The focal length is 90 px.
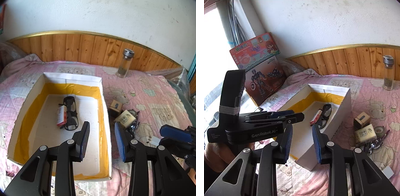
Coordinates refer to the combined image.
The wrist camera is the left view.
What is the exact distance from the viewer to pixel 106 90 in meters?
0.47

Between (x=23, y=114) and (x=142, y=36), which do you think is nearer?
(x=23, y=114)

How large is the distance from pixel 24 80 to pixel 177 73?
1323 millimetres

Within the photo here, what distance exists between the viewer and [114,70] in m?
0.63

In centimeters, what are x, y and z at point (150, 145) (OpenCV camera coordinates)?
(20.8, 18.8, 29.0)

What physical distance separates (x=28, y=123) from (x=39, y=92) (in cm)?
11.4

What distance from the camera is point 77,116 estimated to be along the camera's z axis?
1.080 feet

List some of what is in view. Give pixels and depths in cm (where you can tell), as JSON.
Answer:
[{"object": "pink clip", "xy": [9, 173]}, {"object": "glass bottle", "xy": [124, 64]}, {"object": "white cardboard box", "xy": [72, 77], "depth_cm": 31.2}, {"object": "small white block", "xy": [154, 141], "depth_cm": 28.7}, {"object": "small brown box", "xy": [116, 106], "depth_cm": 34.3}, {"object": "cream box", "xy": [125, 118], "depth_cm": 32.3}]

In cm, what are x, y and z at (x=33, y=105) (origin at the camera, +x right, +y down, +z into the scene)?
(-20.8, 2.1, 24.3)

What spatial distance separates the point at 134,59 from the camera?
63.4 cm

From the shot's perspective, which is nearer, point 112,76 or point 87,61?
point 112,76

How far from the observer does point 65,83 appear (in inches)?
13.09

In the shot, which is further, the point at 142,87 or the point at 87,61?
the point at 87,61

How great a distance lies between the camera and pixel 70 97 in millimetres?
362

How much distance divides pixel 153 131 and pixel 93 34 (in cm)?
62.7

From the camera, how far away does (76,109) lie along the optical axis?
0.36 meters

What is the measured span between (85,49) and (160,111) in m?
0.60

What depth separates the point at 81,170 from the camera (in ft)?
0.68
